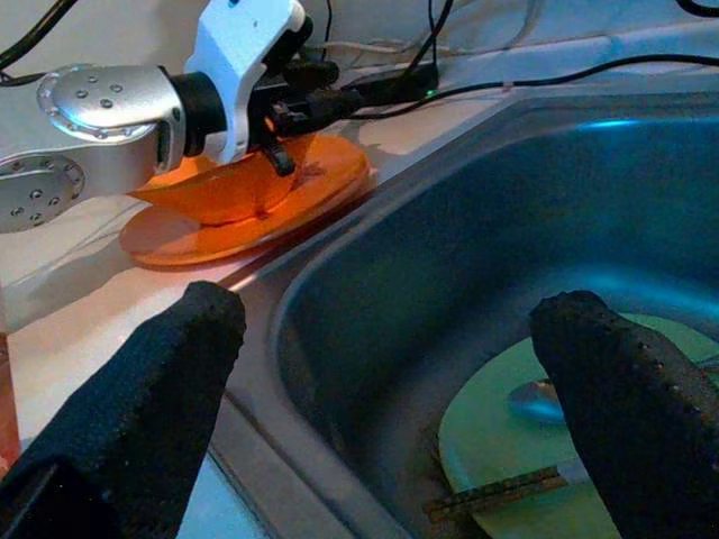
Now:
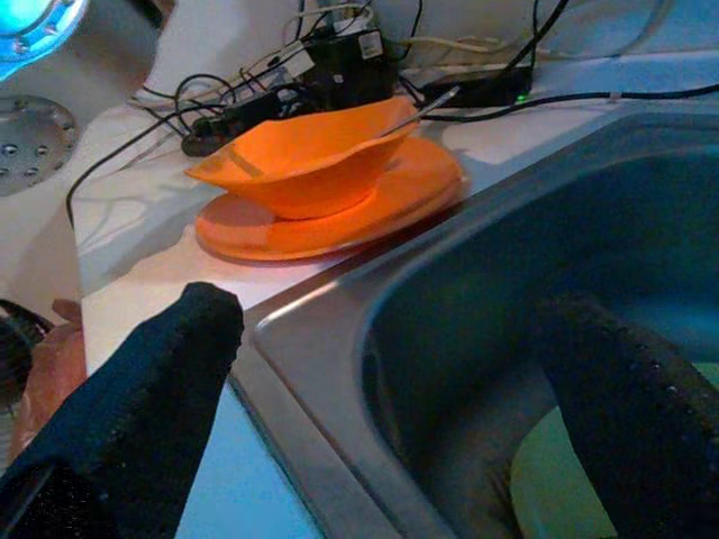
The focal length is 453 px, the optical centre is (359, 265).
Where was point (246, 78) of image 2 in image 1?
hidden
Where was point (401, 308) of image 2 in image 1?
[318, 292]
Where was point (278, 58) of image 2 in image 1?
hidden
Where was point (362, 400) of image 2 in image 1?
[276, 374]
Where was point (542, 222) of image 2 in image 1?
[446, 203]
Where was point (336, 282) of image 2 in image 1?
[255, 275]
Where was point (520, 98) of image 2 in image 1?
[429, 92]
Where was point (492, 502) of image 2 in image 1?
[424, 462]
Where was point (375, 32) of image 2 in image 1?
hidden
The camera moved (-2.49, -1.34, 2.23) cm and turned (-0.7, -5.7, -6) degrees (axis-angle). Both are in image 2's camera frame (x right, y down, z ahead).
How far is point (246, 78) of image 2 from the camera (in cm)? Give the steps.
Match in image 1: hidden, so can't triangulate
Estimated depth ≈ 79.1 cm
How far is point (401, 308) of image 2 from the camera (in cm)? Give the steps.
Match in image 1: (318, 292)
Lens distortion: small
With the camera's turn undone = (318, 292) rotated by (0.7, 5.7, 6) degrees = (361, 284)
Parallax in x = 361 - 401 = -40 px
Pixels from centre = 361 - 359 = 2 px
Depth = (focal length · move right - pixels from centre · move ahead) / parallax = (453 · (-2.49) - 2 · 2.23) / (-40) = (-1127.97 - 4.46) / (-40) = -1132.43 / (-40) = 28.3 cm
